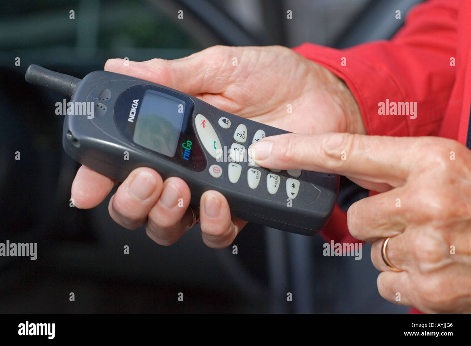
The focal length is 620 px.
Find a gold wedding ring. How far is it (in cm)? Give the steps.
Position in the image: (386, 257)
Endpoints: (384, 240), (394, 270)
Apparent span = sqrt((394 - 384)**2 + (270 - 240)**2) = 32 px
Actual span ~ 1.7 cm
Depth = focal length * actual span / apparent span = 620 * 1.7 / 32 = 32.9 cm
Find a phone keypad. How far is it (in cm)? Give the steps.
Position in the image: (243, 157)
Endpoints: (195, 123), (296, 195)
Apparent span = sqrt((296 - 195)**2 + (195 - 123)**2) = 124 px
Actual span ~ 7.1 cm
Depth = focal length * actual span / apparent span = 620 * 7.1 / 124 = 35.5 cm
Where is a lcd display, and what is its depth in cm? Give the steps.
Position in the image: (159, 122)
Endpoints: (157, 152), (161, 92)
Apparent span = sqrt((161 - 157)**2 + (152 - 92)**2) = 60 px
Actual span ~ 3.3 cm
Depth = focal length * actual span / apparent span = 620 * 3.3 / 60 = 34.1 cm
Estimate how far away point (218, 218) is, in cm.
34.8
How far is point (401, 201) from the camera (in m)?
0.316
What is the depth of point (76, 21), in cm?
48.9
